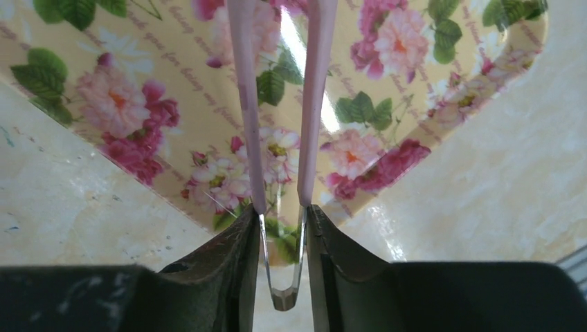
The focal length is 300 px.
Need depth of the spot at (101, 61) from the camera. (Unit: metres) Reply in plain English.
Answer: The spot at (101, 61) lies at roughly 0.132 m from the camera.
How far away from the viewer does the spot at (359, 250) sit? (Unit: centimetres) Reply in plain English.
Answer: The z-distance from the camera to the spot at (359, 250) is 8.9 cm.
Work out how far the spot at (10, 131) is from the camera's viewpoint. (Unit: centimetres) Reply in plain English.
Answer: The camera is separated from the spot at (10, 131) by 13.8 cm.
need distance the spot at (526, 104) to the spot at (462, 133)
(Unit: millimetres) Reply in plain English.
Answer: In the real scene, the spot at (526, 104) and the spot at (462, 133) are separated by 48 mm, point to point.
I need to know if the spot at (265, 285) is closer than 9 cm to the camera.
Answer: no
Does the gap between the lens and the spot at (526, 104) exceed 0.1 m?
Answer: yes
